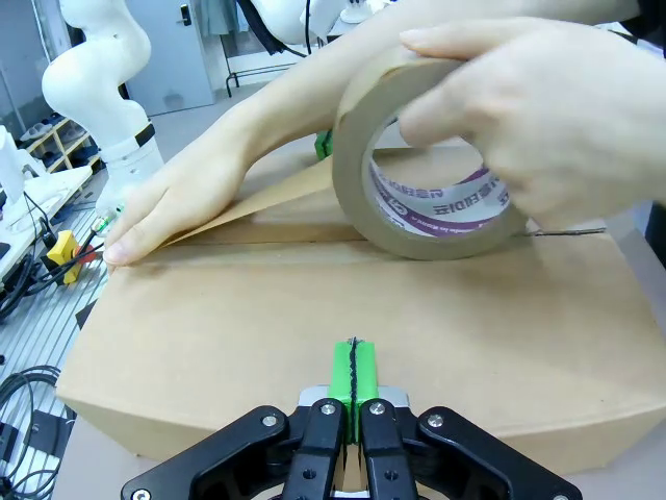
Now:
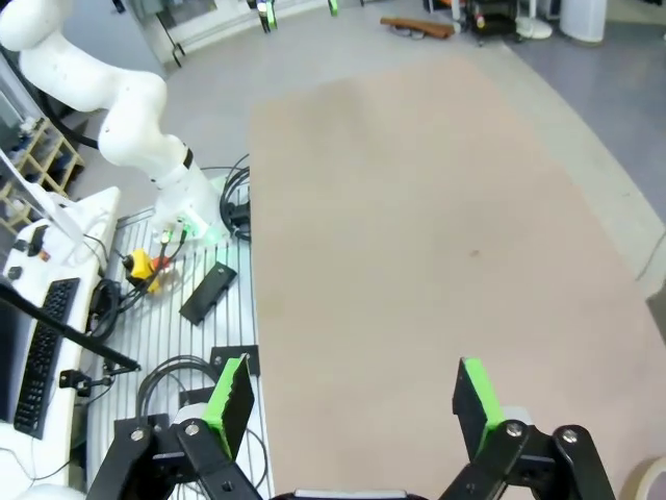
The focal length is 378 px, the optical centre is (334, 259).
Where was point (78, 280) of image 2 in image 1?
[8, 247]
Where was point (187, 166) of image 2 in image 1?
[141, 142]
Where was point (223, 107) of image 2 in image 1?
hidden
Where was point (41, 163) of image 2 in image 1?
[65, 144]
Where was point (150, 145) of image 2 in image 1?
[99, 98]
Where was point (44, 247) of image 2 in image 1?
[3, 208]
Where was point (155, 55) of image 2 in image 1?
[208, 77]
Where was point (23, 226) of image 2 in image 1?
hidden
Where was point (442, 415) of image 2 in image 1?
out of view
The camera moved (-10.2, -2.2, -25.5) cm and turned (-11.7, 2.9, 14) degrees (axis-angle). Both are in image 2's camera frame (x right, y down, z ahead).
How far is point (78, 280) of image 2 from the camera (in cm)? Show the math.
Same point in image 1: (8, 247)
Lens distortion: too large to triangulate
Depth: about 86.2 cm
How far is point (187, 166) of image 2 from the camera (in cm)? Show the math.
Same point in image 1: (141, 142)
Lens distortion: too large to triangulate
Depth: about 79.1 cm
